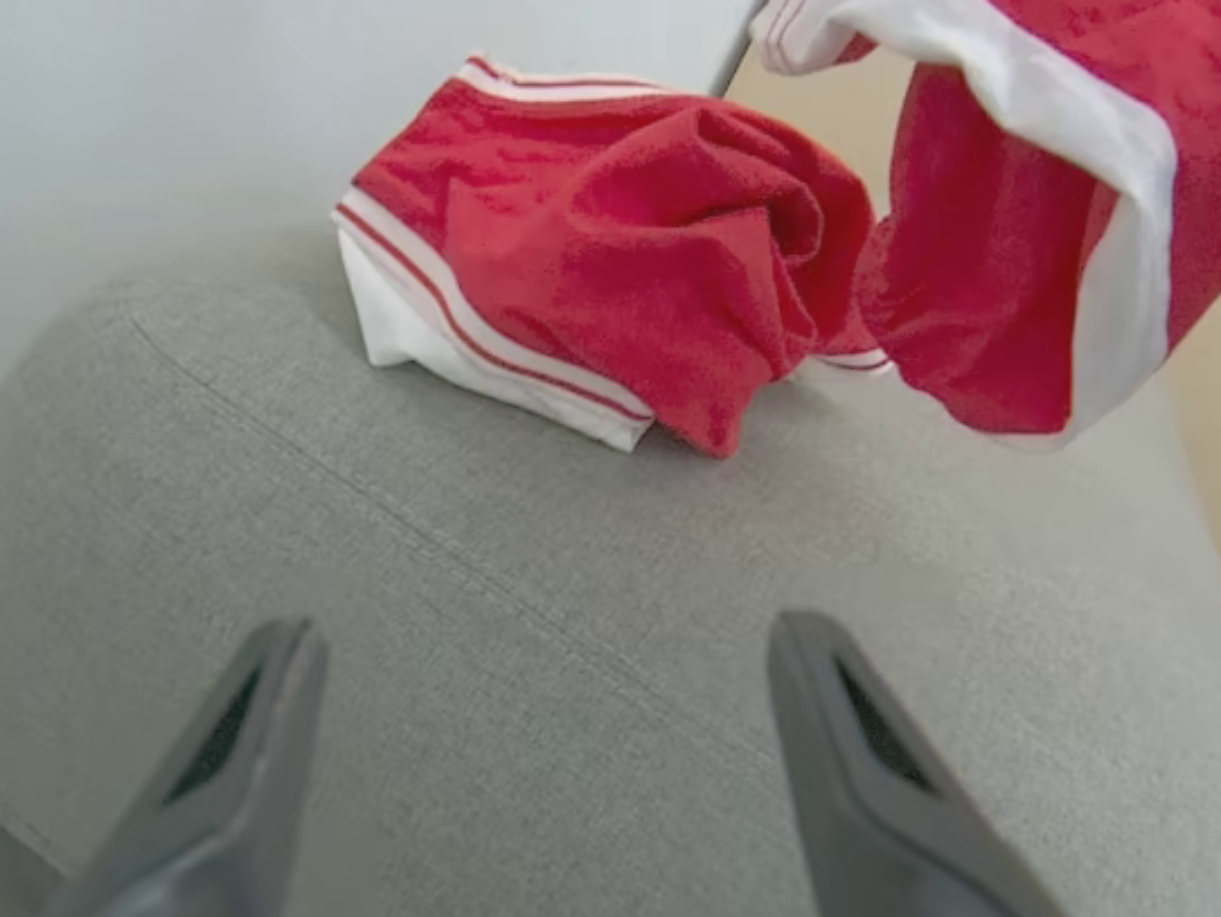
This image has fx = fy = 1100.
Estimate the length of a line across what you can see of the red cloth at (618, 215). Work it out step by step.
Actual span: about 13.5 cm
Endpoints: (569, 422), (650, 85)
Span in pixels = sqrt((650 - 569)^2 + (422 - 85)^2) = 347 px
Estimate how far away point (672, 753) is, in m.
0.348
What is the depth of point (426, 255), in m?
0.403
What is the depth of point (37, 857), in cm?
45.7
